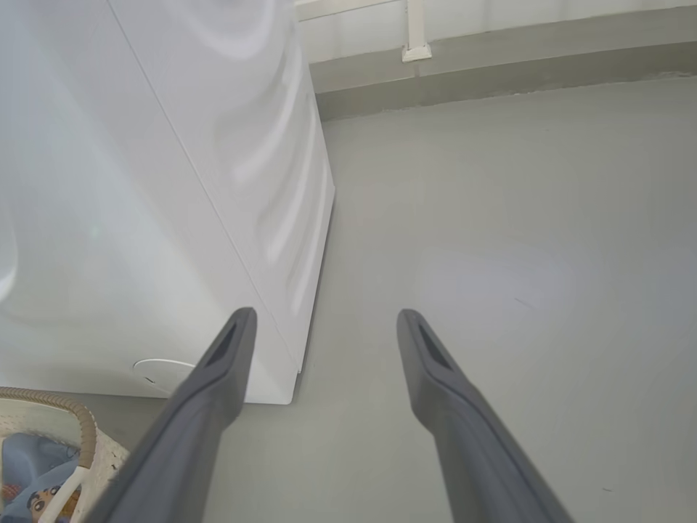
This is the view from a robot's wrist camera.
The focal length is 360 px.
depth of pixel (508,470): 61 millimetres.
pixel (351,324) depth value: 500 millimetres.
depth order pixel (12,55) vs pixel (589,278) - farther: Pixel (589,278).
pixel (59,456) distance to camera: 375 millimetres.
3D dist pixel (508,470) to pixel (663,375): 446 millimetres.
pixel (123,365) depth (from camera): 355 millimetres.
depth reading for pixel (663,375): 380 millimetres.
